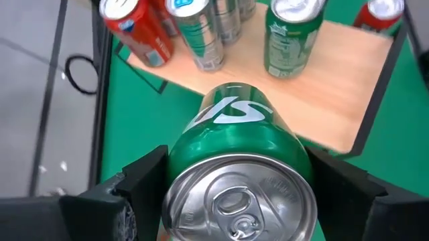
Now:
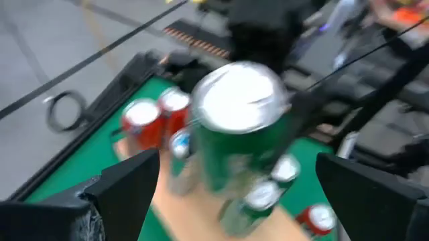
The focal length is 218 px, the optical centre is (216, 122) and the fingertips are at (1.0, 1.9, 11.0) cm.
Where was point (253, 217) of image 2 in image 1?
[301, 39]
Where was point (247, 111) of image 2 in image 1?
out of view
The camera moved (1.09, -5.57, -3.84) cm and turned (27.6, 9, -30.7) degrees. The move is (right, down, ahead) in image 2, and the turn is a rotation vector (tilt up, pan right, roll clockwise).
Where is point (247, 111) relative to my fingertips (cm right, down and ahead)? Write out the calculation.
Same point in image 1: out of view, so can't triangulate
Estimated depth: about 13.0 cm
Right of the camera = (x - centre x) * depth / focal length = (247 - 216) * 13.0 / 218 = 1.8 cm
Down from the camera = (y - centre y) * depth / focal length = (111 - 122) * 13.0 / 218 = -0.7 cm
From the fingertips = (right, down, depth) - fingertips = (1.8, -0.7, 13.0) - (1.0, 1.9, 11.0) = (0.8, -2.6, 2.0) cm
Between the fingers? no
